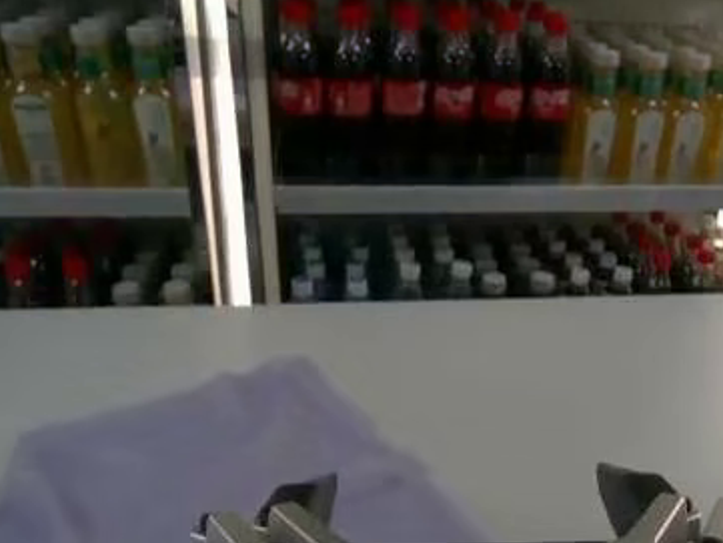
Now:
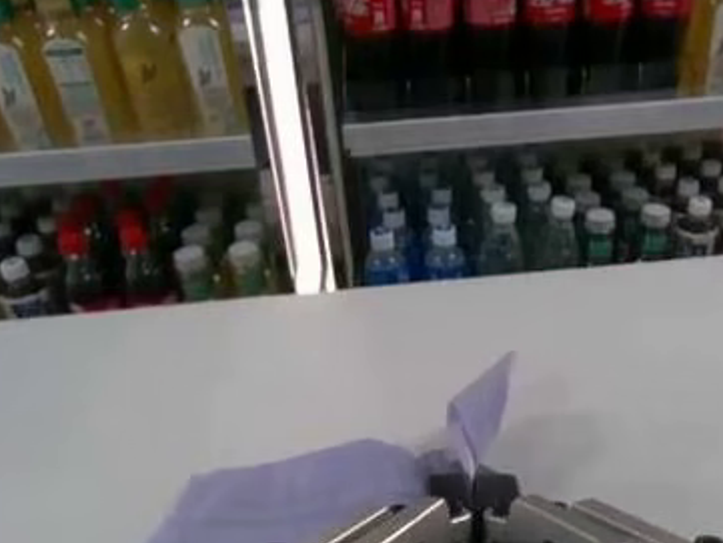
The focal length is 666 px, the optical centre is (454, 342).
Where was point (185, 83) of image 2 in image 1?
[136, 141]
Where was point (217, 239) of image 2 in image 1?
[153, 276]
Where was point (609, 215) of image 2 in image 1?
[502, 278]
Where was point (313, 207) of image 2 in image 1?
[241, 252]
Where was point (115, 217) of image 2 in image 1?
[60, 251]
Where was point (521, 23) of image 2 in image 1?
[427, 115]
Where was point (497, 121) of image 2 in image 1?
[405, 192]
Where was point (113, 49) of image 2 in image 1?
[74, 108]
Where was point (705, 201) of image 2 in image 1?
[584, 272]
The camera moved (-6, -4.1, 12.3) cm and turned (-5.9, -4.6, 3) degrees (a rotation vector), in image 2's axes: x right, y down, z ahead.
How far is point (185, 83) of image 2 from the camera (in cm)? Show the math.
In image 1: (136, 141)
Lens distortion: small
Corrected for the turn = (136, 141) rotated by (5.9, 4.6, -3) degrees = (178, 88)
Disparity in x = 178 - 185 = -7 px, too small to triangulate
Depth: about 76.7 cm
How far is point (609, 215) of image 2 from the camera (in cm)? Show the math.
In image 1: (502, 278)
Lens distortion: small
Corrected for the turn = (502, 278) rotated by (5.9, 4.6, -3) degrees = (552, 203)
Disparity in x = 552 - 609 = -57 px
Pixels from centre = 552 - 454 = 98 px
Depth = (focal length * move right - pixels from centre * move ahead) / disparity = (666 * (-6) - 98 * 12.3) / (-57) = (-3996 - 1205.4) / (-57) = -5201.4 / (-57) = 91.3 cm
